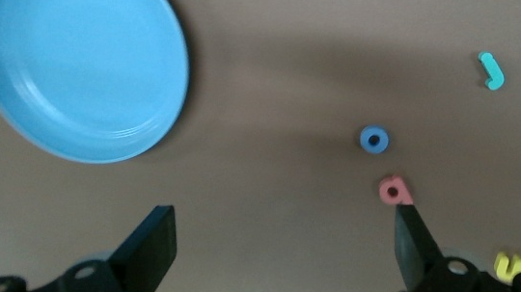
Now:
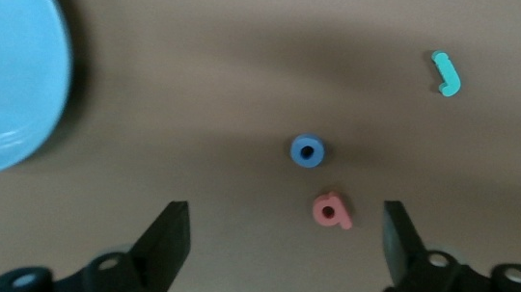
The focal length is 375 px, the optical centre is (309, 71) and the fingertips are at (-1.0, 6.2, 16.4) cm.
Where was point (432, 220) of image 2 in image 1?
[482, 197]
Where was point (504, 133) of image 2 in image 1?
out of view
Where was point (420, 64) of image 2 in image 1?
[468, 63]
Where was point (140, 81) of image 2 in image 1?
[237, 84]
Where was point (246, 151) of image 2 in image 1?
[322, 141]
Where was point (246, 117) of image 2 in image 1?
[323, 112]
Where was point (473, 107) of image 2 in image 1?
[515, 98]
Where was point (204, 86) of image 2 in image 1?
[288, 87]
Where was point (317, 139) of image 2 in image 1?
[383, 129]
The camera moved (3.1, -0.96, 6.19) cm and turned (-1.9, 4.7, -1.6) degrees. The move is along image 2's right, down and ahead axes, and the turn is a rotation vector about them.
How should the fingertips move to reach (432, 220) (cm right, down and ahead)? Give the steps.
Match in image 1: (482, 197)
Lens distortion: small
With the camera's turn undone = (482, 197) rotated by (1.9, -4.7, 1.6) degrees = (441, 184)
Shift in y = 184 - 220 = -36 px
Pixels from centre = 184 - 71 = 113 px
Depth = (focal length × move down - pixels from centre × move ahead) / shift = (375 × (-0.96) - 113 × 6.19) / (-36) = (-360 - 699.47) / (-36) = -1059.47 / (-36) = 29.4 cm
Right of the camera = (x - centre x) × depth / focal length = (432 - 309) × 29.4 / 375 = 9.6 cm
Down from the camera = (y - centre y) × depth / focal length = (220 - 71) × 29.4 / 375 = 11.7 cm
From the fingertips = (right, down, depth) - fingertips = (9.6, 11.7, 29.4) - (-1.0, 6.2, 16.4) = (10.6, 5.5, 13.0) cm
Is that point where the fingertips would close? no
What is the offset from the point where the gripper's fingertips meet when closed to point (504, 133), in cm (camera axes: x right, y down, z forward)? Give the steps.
Match in image 1: out of view, so can't triangulate
Depth ≈ 28.1 cm
Right of the camera = (x - centre x) × depth / focal length = (504 - 309) × 28.1 / 375 = 14.6 cm
Down from the camera = (y - centre y) × depth / focal length = (133 - 71) × 28.1 / 375 = 4.6 cm
From the fingertips = (right, down, depth) - fingertips = (14.6, 4.6, 28.1) - (-1.0, 6.2, 16.4) = (15.6, -1.6, 11.7) cm
Is that point where the fingertips would close? no
